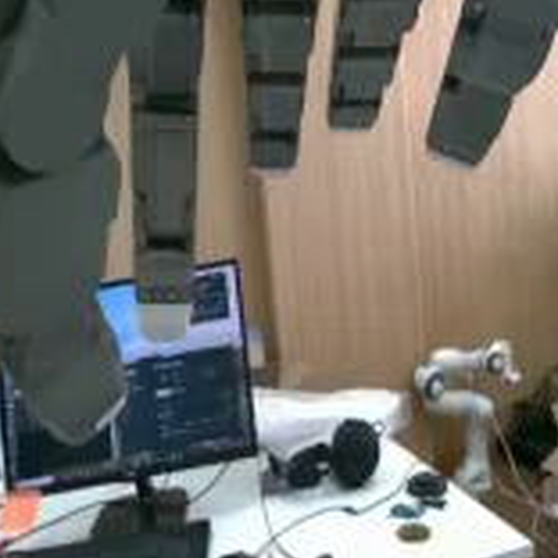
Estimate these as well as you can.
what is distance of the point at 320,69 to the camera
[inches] approximately 105.4 in
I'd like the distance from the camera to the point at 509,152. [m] approximately 3.065 m
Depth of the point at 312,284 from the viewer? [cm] approximately 263.2 cm
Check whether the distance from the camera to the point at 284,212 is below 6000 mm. yes
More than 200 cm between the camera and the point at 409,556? no
